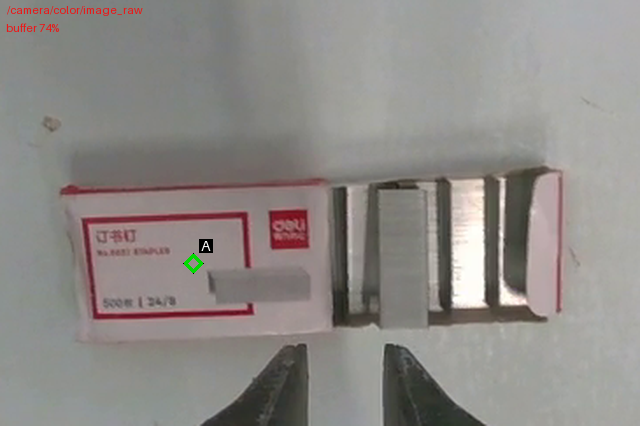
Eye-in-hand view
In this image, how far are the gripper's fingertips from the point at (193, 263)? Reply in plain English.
Right now, the point at (193, 263) is 0.051 m from the gripper tips.
